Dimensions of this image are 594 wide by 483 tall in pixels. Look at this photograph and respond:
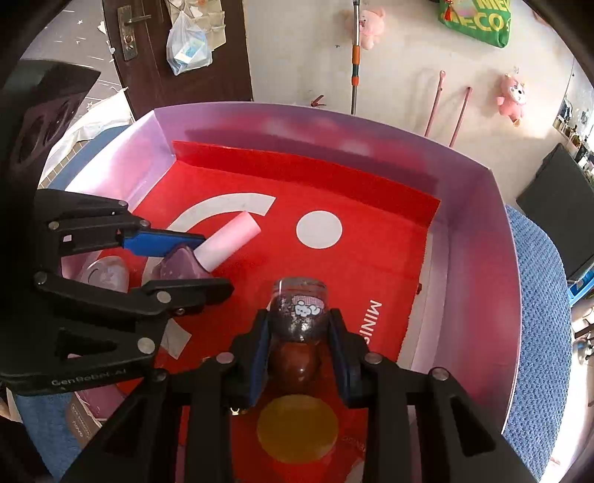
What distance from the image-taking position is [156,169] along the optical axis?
21.0 cm

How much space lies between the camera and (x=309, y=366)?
9.2cm

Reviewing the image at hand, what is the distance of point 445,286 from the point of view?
0.426 feet

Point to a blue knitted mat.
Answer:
(542,335)

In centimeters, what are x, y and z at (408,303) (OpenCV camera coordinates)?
(6.8, 2.8, 12.6)

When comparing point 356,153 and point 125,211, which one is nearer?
point 125,211

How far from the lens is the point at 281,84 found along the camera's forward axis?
3.423 ft

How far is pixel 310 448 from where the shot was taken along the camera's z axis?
7.7cm

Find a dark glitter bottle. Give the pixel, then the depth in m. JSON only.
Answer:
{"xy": [299, 312], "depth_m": 0.101}

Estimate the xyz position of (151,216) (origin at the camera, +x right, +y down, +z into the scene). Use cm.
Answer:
(-13.5, -3.8, 17.6)

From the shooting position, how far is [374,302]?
129 mm

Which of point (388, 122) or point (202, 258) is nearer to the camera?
point (202, 258)

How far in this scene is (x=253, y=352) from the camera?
0.082 metres

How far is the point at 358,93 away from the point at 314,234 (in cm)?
117.4

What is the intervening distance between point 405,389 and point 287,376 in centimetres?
5.1

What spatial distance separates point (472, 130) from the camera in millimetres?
757

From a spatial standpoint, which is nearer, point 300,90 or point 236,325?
point 236,325

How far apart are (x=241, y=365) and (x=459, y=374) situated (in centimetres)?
10.1

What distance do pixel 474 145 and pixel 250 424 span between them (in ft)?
4.505

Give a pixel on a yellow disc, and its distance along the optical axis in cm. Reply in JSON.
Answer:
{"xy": [297, 427], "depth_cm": 8.3}
